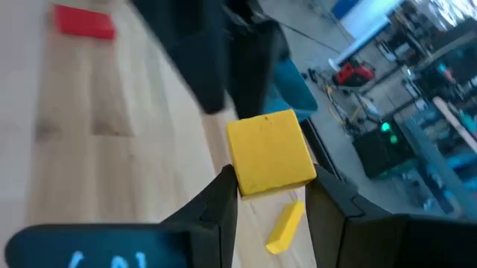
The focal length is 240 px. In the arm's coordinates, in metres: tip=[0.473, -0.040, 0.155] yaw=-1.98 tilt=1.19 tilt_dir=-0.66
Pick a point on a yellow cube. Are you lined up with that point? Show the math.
Yellow cube: pixel (270, 151)
Going straight down, the gripper lands at: (265, 175)
Offset right in the picture ≈ -0.010 m, ignoring height (the point only appears right of the landing spot because of the viewpoint)
Offset up in the picture ≈ -0.001 m
Picture right, in the arm's axes = (cos(yaw), sin(yaw)) = (cos(-1.98), sin(-1.98)) = (-0.398, -0.917)
Picture up, in the arm's axes = (-sin(yaw), cos(yaw)) = (0.917, -0.398)
Move = offset right * picture right + offset up * picture up = -0.010 * (-0.398, -0.917) + (-0.001) * (0.917, -0.398) = (0.003, 0.010) m
Target = tip + move = (0.473, -0.040) + (0.003, 0.010) = (0.476, -0.030) m
Length of the move = sqrt(0.003^2 + 0.010^2) = 0.010 m
Lined up (within 0.02 m)? 0.010 < 0.02, so yes
